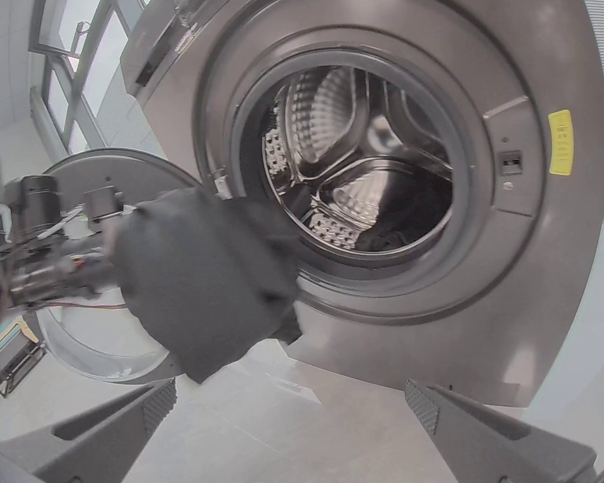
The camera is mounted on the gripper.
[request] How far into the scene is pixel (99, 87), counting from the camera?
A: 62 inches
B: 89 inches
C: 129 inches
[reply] A
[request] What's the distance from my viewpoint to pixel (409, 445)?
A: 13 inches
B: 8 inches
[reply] A
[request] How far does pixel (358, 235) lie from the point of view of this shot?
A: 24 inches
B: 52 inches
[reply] A
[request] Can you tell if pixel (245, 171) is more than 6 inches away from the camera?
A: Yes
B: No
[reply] A
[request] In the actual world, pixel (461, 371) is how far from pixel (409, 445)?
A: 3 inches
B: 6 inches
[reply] B
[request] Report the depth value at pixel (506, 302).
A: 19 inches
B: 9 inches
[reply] B
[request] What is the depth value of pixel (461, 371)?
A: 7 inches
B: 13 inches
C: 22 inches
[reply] B
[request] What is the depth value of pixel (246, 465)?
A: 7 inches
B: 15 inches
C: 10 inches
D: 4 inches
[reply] B
